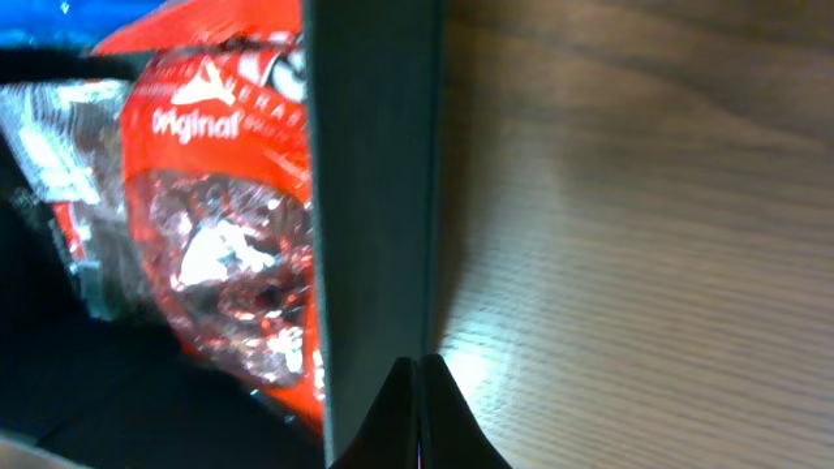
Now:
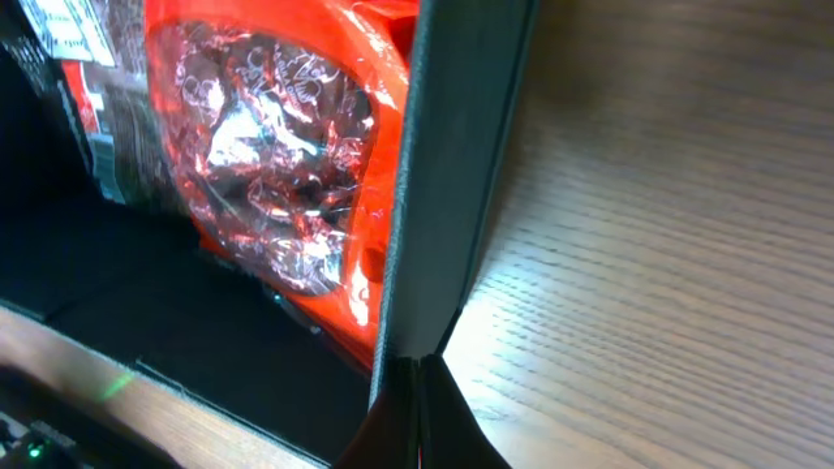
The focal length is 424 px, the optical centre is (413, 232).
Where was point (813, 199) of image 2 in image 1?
[619, 288]
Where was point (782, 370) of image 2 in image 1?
[633, 425]
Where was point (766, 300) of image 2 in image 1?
[608, 367]
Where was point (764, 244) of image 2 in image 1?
[595, 323]
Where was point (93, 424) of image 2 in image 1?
out of view
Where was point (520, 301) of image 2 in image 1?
hidden
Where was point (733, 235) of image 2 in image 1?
[571, 316]
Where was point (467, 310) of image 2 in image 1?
hidden
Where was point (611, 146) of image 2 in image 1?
[470, 251]
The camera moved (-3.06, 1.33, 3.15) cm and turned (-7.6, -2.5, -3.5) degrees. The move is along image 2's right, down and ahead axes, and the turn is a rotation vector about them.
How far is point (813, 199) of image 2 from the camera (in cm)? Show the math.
In image 1: (619, 288)
Lens distortion: small
Without the rotation = (619, 288) rotated by (7.6, 2.5, 3.5) degrees = (638, 245)
Parallax in x = 638 - 813 = -175 px
Pixels from centre = 638 - 413 = 225 px
Depth = (focal length × move right - pixels from centre × move ahead) / parallax = (424 × (-3.06) - 225 × 3.15) / (-175) = (-1297.44 - 708.75) / (-175) = -2006.19 / (-175) = 11.5 cm
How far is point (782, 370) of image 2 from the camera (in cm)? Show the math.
In image 1: (633, 425)
Lens distortion: small
Without the rotation = (633, 425) rotated by (7.6, 2.5, 3.5) degrees = (635, 377)
Parallax in x = 635 - 782 = -147 px
Pixels from centre = 635 - 413 = 222 px
Depth = (focal length × move right - pixels from centre × move ahead) / parallax = (424 × (-3.06) - 222 × 3.15) / (-147) = (-1297.44 - 699.3) / (-147) = -1996.74 / (-147) = 13.6 cm
